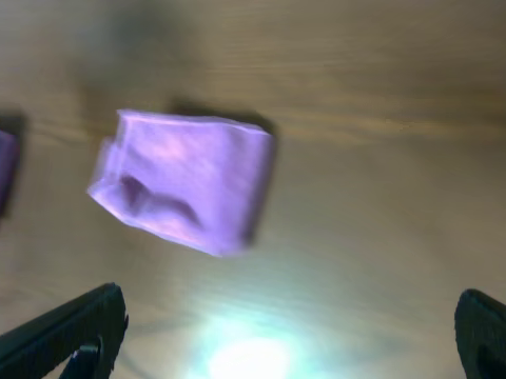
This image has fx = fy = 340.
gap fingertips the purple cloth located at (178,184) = 25.4 cm
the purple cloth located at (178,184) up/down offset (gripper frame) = down: 6.1 cm
